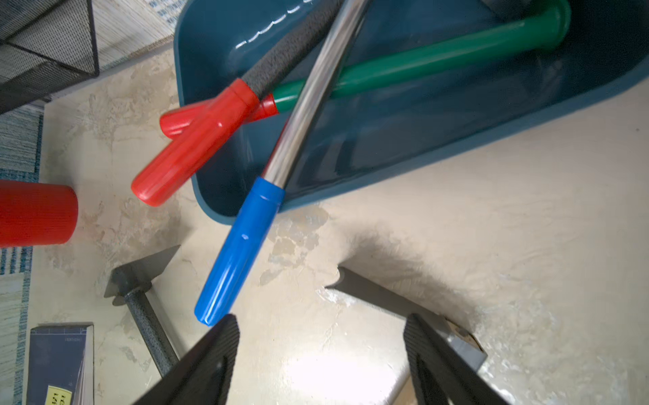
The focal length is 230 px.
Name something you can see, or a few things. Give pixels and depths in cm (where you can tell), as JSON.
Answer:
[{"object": "blue grip", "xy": [238, 252], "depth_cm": 17.0}, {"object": "table", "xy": [509, 238], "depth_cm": 19.6}, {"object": "grey blade", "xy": [379, 294]}, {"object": "storage box", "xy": [438, 154], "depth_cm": 15.1}, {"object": "red grip", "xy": [190, 154], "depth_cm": 17.1}]

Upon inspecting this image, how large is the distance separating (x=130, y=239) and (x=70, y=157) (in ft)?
0.824

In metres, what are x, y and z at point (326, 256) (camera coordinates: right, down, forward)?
(0.006, 0.058, 0.253)

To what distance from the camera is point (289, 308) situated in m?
0.264

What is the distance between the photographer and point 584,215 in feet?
0.594

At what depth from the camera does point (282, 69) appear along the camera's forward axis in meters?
0.187

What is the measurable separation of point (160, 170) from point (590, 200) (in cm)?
33.3

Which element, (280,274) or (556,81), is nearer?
(556,81)

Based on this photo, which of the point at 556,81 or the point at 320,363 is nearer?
the point at 556,81

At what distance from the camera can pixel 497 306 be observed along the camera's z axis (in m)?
0.196

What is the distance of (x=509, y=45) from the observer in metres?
0.176

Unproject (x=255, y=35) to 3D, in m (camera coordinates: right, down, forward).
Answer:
(-0.084, -0.197, 0.292)

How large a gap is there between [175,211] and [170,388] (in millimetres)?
334

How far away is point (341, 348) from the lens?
239mm

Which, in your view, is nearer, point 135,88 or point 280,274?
point 280,274

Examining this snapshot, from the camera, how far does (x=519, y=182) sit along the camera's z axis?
0.197 m

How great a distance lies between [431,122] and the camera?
0.224 metres

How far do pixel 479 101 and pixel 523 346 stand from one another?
200 millimetres
